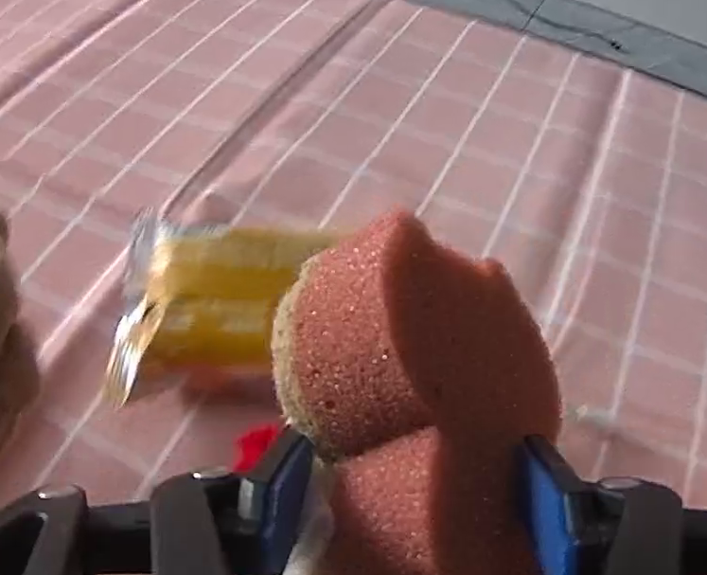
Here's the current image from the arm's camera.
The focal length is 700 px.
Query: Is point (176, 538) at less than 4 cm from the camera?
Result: No
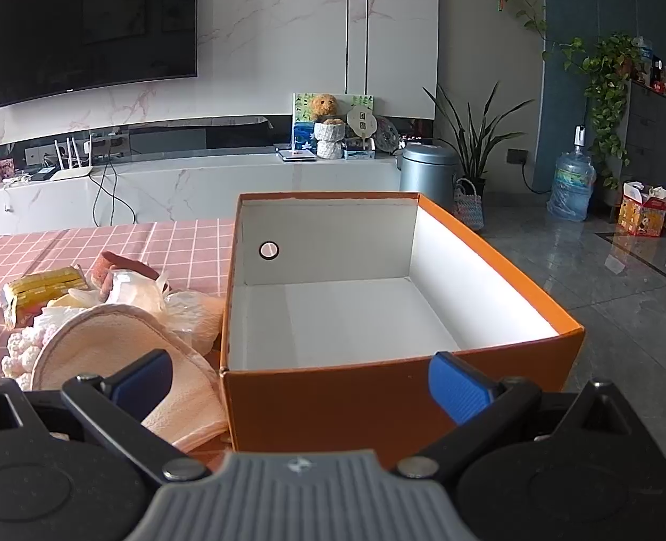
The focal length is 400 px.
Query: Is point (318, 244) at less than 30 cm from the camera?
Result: No
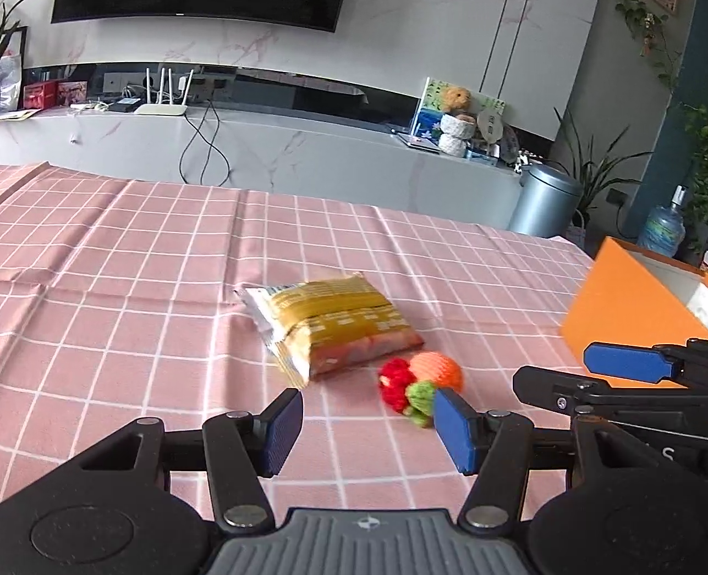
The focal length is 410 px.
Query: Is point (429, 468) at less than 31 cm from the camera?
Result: Yes
